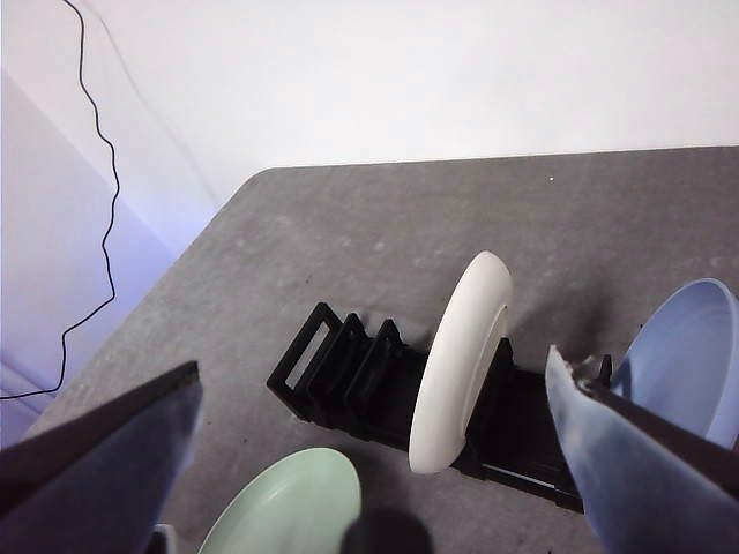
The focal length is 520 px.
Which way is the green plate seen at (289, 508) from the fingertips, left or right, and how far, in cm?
1.1 centimeters left
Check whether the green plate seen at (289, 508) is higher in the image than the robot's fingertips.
no
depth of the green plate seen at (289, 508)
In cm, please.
6.2 centimeters
